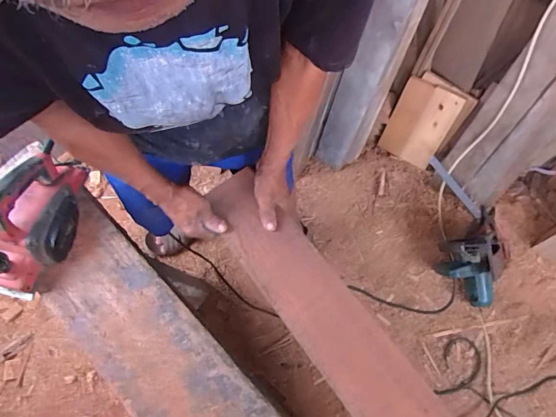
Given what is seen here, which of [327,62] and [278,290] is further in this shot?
[278,290]

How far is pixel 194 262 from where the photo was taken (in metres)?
1.273

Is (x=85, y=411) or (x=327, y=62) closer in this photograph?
(x=327, y=62)

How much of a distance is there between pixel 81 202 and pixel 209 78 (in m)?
0.542

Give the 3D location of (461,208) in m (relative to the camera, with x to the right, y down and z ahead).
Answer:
(0.634, 0.001, 1.341)

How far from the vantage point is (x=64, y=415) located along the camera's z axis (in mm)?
895

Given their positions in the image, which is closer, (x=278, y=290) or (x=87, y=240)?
(x=278, y=290)

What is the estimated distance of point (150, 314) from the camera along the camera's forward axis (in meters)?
0.711

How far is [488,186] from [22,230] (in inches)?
52.26

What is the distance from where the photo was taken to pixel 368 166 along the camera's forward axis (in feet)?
4.742

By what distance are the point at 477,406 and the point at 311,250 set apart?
0.859 metres

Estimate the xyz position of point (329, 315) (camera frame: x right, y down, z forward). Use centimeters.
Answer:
(8.6, 17.8, 64.7)

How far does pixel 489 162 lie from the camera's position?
1.271m

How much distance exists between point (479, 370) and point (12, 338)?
52.77 inches

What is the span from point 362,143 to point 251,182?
0.831 m

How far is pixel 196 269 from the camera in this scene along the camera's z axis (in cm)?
126.7

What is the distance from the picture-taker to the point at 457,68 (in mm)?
1320

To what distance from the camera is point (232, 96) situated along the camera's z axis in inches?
16.97

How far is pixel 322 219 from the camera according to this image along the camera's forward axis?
1365 mm

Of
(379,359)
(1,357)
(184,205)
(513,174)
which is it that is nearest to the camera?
(379,359)

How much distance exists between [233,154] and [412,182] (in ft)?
2.919

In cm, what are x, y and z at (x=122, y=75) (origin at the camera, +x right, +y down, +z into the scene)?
(-13.4, -11.4, 33.5)

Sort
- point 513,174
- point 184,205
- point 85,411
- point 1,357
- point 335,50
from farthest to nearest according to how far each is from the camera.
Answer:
point 513,174 > point 1,357 > point 85,411 > point 184,205 > point 335,50
